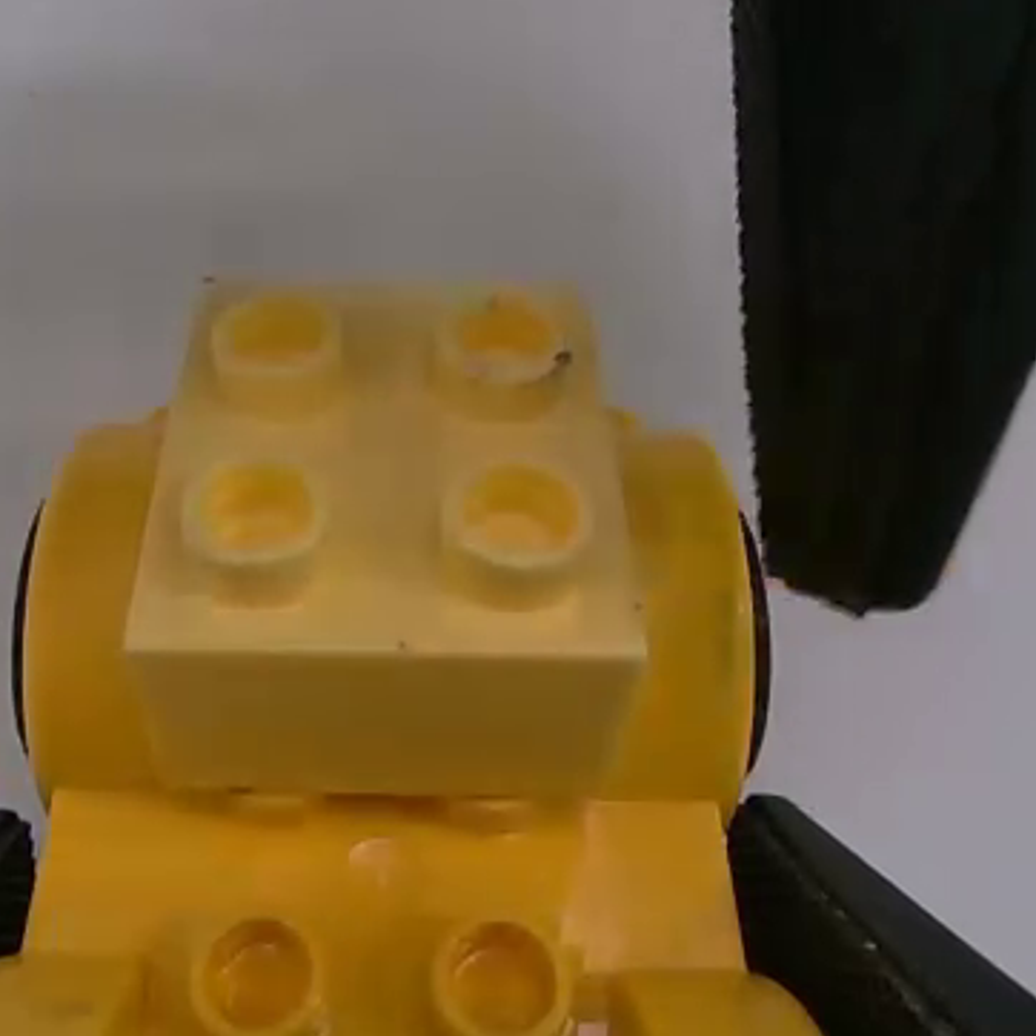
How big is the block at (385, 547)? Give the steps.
Physical span ≈ 3.4 cm
Edges: (383, 792), (388, 291)
Span in pixels = √((388 - 383)² + (792 - 291)²) = 501 px
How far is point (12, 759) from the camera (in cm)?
10.9
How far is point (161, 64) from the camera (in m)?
0.17
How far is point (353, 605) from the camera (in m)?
0.07
